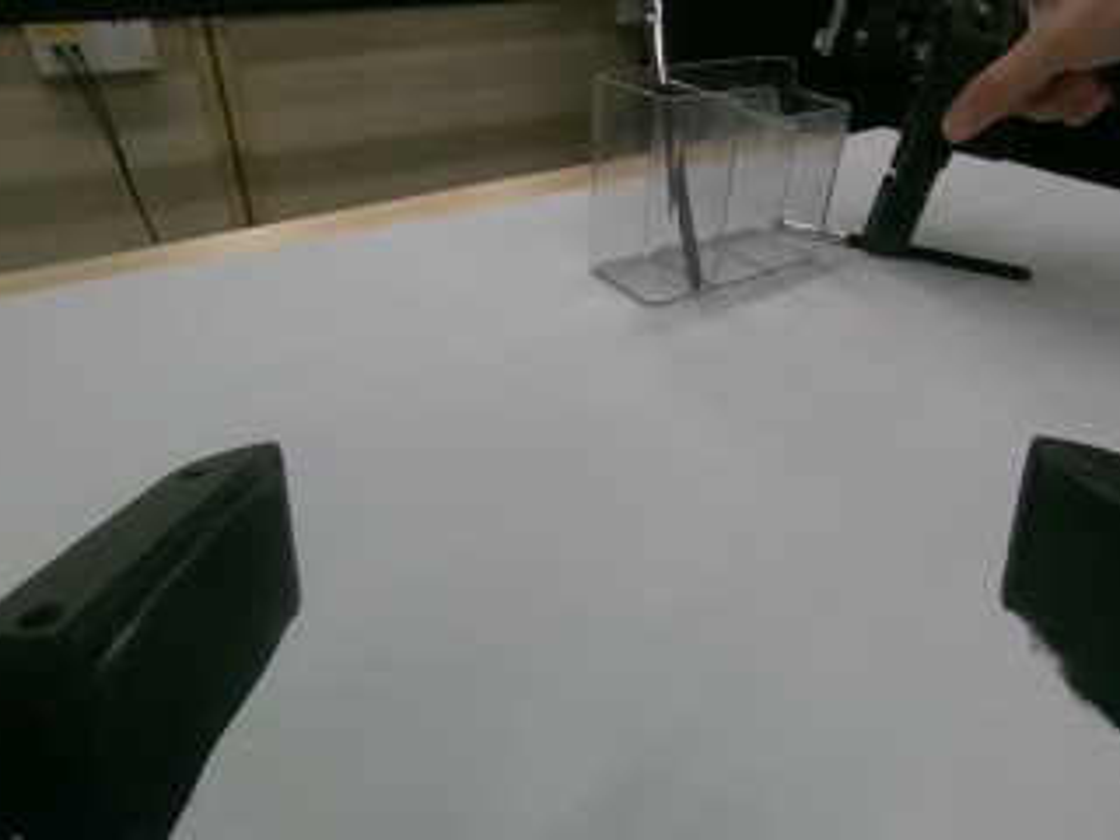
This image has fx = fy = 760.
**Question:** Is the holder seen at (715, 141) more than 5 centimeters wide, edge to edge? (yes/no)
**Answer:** yes

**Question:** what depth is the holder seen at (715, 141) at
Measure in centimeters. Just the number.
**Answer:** 34.6

